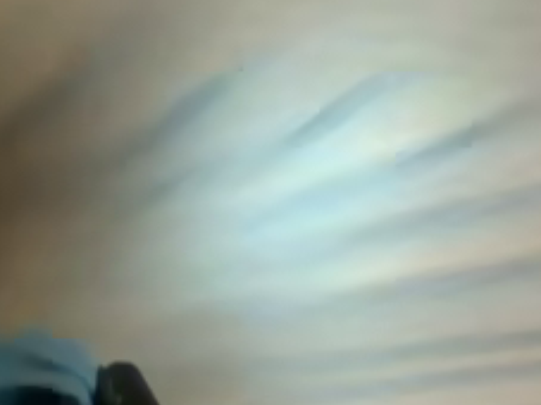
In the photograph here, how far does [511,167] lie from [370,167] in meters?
0.028

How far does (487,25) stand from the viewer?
167 mm

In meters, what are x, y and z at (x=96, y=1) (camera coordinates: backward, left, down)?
(-0.152, 0.035, -0.041)

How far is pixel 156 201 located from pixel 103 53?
32 mm

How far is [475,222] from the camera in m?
0.166

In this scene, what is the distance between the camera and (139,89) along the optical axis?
154mm

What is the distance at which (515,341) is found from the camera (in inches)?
6.62

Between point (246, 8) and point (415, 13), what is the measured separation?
1.34 inches

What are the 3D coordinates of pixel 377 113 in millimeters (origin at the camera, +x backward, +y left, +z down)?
(-163, -21, -18)

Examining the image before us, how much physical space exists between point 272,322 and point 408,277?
0.092 feet

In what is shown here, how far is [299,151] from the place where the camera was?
0.160 m

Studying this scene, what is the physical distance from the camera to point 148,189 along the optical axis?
15.4 centimetres

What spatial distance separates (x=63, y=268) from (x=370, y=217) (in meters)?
0.062

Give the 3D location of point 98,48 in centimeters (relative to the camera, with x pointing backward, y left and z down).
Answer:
(-15.2, 3.4, -3.1)

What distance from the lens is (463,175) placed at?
0.166 m

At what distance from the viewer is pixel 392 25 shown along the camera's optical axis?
0.163 m

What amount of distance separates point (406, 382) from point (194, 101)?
6.9cm

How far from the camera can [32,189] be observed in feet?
0.492
